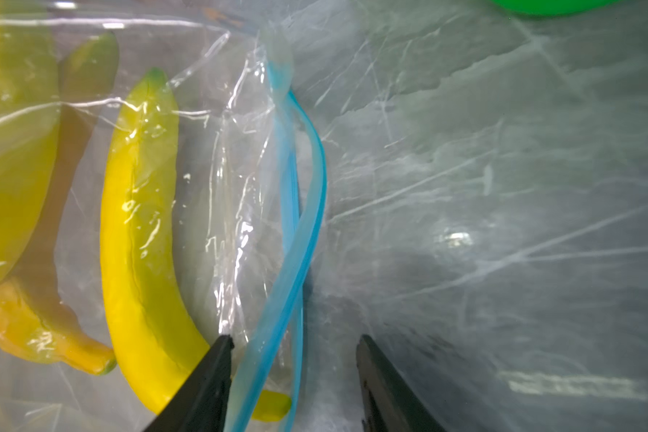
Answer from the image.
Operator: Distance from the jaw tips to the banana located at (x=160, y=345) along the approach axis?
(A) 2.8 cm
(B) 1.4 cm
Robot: (B)
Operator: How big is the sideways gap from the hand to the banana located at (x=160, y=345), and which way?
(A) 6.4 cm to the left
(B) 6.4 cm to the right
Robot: (A)
